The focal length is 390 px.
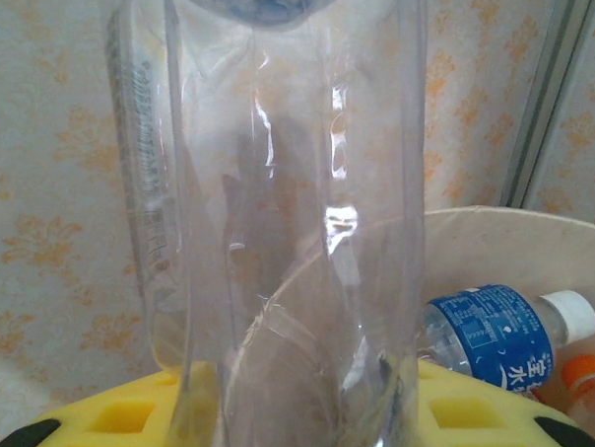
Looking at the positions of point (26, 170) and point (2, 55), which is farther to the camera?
point (26, 170)

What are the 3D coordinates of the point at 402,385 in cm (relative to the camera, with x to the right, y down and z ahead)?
(2.0, 3.1, 7.3)

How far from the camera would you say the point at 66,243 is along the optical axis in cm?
31.1

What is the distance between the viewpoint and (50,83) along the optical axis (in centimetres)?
25.1

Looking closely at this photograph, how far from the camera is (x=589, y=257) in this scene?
0.228 meters

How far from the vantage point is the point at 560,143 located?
580 mm

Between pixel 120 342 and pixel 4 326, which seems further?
pixel 120 342

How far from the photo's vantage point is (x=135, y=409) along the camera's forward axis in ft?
0.231

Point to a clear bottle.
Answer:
[275,219]

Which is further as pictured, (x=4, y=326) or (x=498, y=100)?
(x=498, y=100)

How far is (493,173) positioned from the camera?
0.622 meters

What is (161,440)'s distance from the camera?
0.194ft

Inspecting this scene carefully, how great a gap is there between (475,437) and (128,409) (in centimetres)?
6.0

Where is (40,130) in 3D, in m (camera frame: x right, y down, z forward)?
(-0.177, -0.064, 0.262)

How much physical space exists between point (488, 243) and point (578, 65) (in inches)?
16.41

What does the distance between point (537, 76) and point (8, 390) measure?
2.363ft

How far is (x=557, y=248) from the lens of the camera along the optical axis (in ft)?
0.779

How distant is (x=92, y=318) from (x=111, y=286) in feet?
0.128
